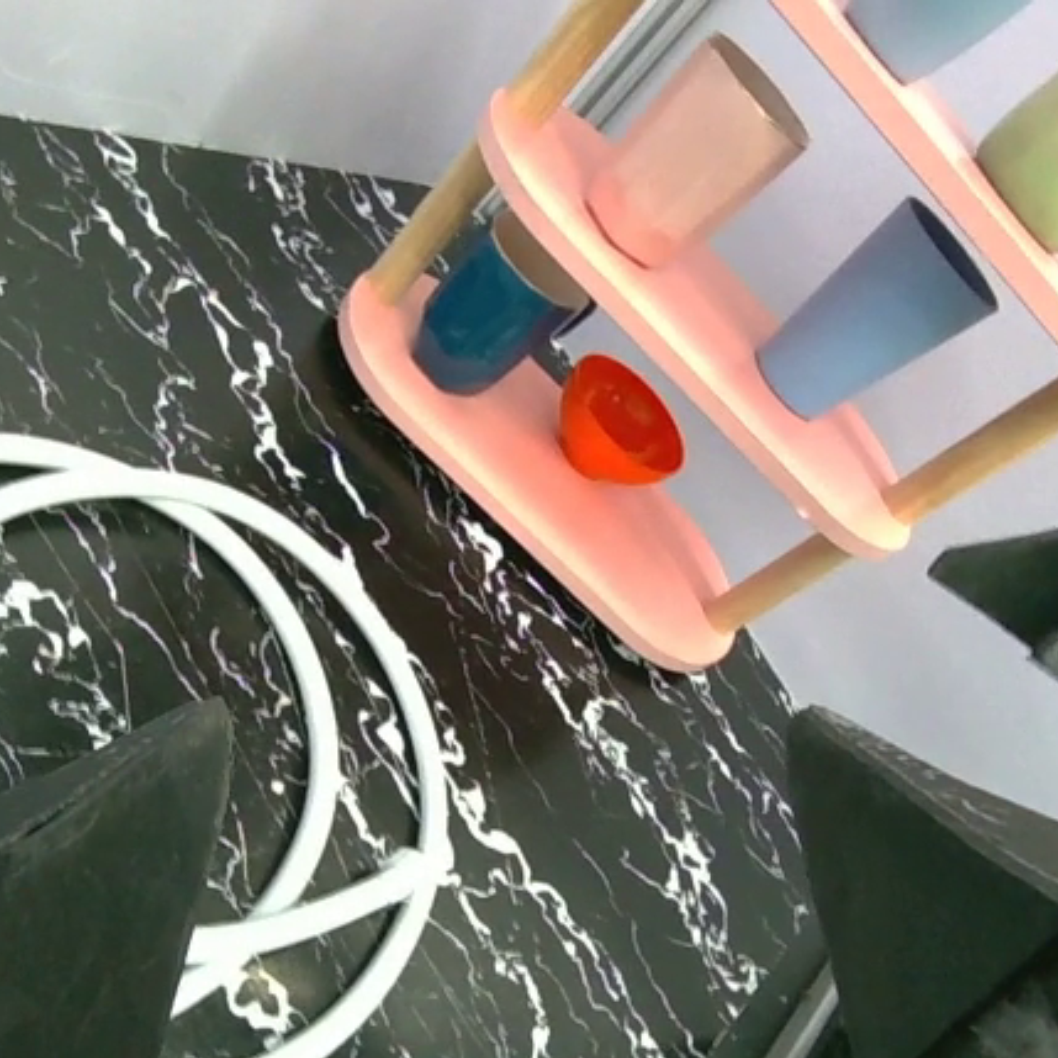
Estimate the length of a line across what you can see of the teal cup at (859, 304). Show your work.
True span ≈ 7.0 cm
Endpoints: (837, 271), (900, 365)
Span in the image = sqrt((900 - 837)^2 + (365 - 271)^2) = 113 px
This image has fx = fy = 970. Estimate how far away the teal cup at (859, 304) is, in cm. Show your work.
Distance = focal length * true span / span in the image = 970 * 7.0 / 113 = 60.1 cm
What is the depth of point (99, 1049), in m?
0.10
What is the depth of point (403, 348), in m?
0.68
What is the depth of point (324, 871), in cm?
46.5
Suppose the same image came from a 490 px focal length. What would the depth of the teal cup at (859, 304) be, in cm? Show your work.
Distance = focal length * true span / span in the image = 490 * 7.0 / 113 = 30.4 cm
